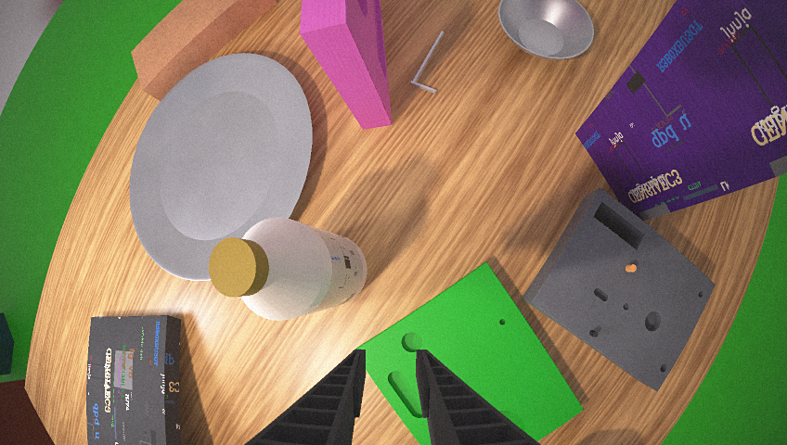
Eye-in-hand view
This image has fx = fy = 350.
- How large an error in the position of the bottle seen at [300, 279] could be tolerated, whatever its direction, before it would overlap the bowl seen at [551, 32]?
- ~233 mm
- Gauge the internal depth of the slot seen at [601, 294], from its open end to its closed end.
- ~6 mm
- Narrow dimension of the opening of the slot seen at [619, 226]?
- ~15 mm
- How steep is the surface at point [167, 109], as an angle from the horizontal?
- ~21 deg
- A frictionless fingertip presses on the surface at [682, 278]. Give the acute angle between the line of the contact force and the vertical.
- ~0 deg
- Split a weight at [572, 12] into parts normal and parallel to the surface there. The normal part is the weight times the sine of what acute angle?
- ~35 deg
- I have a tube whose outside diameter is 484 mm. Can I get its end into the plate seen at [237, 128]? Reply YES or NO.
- NO
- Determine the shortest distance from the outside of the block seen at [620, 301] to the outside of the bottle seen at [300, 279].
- ~136 mm
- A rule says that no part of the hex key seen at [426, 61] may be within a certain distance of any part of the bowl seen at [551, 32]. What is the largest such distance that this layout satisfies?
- ~61 mm
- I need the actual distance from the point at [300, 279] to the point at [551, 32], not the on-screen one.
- ~336 mm
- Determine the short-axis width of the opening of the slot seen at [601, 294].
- ~6 mm
